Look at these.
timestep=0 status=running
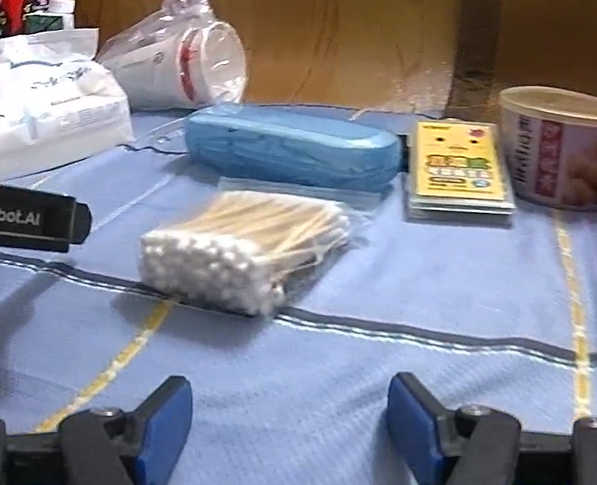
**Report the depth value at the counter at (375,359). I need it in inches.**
7.2 in

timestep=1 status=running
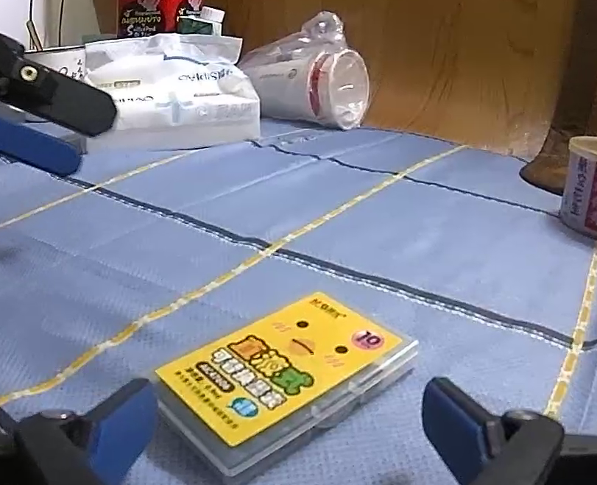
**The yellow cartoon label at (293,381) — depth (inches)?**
6.9 in

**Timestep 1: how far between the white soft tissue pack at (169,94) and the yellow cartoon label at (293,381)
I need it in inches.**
13.6 in

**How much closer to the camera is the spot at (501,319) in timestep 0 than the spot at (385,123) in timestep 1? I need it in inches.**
16.9 in

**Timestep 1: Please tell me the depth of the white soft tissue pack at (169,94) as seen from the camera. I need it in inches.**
17.8 in

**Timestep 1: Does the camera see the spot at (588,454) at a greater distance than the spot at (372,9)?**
No

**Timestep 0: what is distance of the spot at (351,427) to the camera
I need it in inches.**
6.2 in

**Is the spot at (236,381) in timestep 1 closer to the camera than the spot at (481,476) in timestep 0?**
No

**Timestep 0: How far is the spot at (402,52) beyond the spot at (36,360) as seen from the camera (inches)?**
13.8 in

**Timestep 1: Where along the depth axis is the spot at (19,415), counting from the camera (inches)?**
6.5 in

